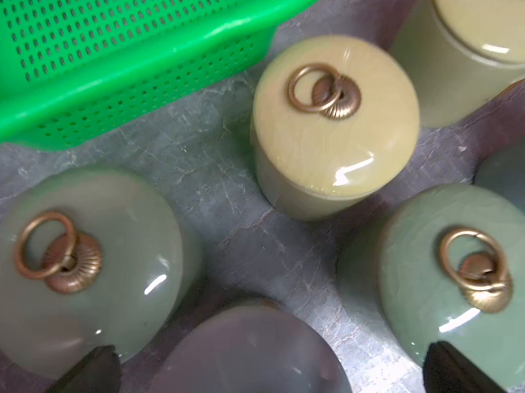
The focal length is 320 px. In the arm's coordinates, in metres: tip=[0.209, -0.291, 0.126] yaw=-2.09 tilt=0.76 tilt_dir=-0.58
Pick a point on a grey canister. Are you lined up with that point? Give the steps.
Grey canister: at (249, 379)
Going straight down, the gripper lands at: (269, 352)
Gap right in the picture ~ -0.006 m
Gap up in the picture ~ -0.007 m
Picture right, in the arm's axes = (cos(yaw), sin(yaw)) = (cos(-2.09), sin(-2.09)) = (-0.496, -0.868)
Picture up, in the arm's axes = (-sin(yaw), cos(yaw)) = (0.868, -0.496)
Move = gap right * picture right + gap up * picture up = -0.006 * (-0.496, -0.868) + (-0.007) * (0.868, -0.496) = (-0.003, 0.009) m
Goal = tip + move = (0.209, -0.291) + (-0.003, 0.009) = (0.206, -0.282) m
Distance to move = sqrt((-0.003)**2 + 0.009**2) = 0.009 m
Lined up (within 0.02 m)? 0.009 < 0.02, so yes
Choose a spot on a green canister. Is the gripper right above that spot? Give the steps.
Green canister: at (455, 285)
Going straight down, the gripper lands at: (269, 352)
Gap right in the picture ~ 0.075 m
Gap up in the picture ~ 0.018 m
Picture right, in the arm's axes = (cos(yaw), sin(yaw)) = (cos(-2.09), sin(-2.09)) = (-0.496, -0.868)
Picture up, in the arm's axes = (-sin(yaw), cos(yaw)) = (0.868, -0.496)
Move = gap right * picture right + gap up * picture up = 0.075 * (-0.496, -0.868) + 0.018 * (0.868, -0.496) = (-0.022, -0.074) m
Goal = tip + move = (0.209, -0.291) + (-0.022, -0.074) = (0.187, -0.365) m
Distance to move = sqrt((-0.022)**2 + (-0.074)**2) = 0.077 m
Lined up (within 0.02 m)? 0.077 >= 0.02, so no
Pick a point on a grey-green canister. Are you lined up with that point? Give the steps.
Grey-green canister: at (85, 271)
Going straight down, the gripper lands at: (269, 352)
Gap right in the picture ~ -0.068 m
Gap up in the picture ~ 0.024 m
Picture right, in the arm's axes = (cos(yaw), sin(yaw)) = (cos(-2.09), sin(-2.09)) = (-0.496, -0.868)
Picture up, in the arm's axes = (-sin(yaw), cos(yaw)) = (0.868, -0.496)
Move = gap right * picture right + gap up * picture up = -0.068 * (-0.496, -0.868) + 0.024 * (0.868, -0.496) = (0.055, 0.047) m
Goal = tip + move = (0.209, -0.291) + (0.055, 0.047) = (0.264, -0.244) m
Distance to move = sqrt(0.055**2 + 0.047**2) = 0.072 m
Lined up (within 0.02 m)? 0.072 >= 0.02, so no
